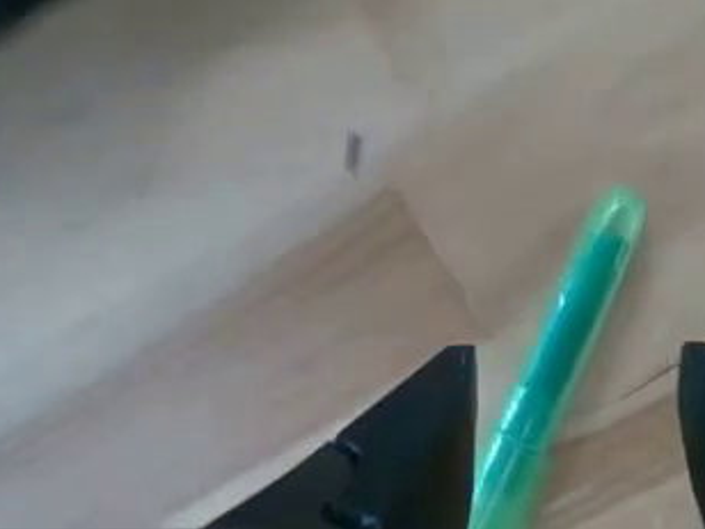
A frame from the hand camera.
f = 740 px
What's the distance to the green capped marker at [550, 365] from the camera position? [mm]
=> Approximately 143 mm.
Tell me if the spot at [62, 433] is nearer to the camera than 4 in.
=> No.
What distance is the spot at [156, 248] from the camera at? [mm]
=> Its depth is about 163 mm.
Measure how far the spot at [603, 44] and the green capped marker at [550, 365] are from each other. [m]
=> They're about 0.064 m apart.
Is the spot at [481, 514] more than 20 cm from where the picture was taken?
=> No.
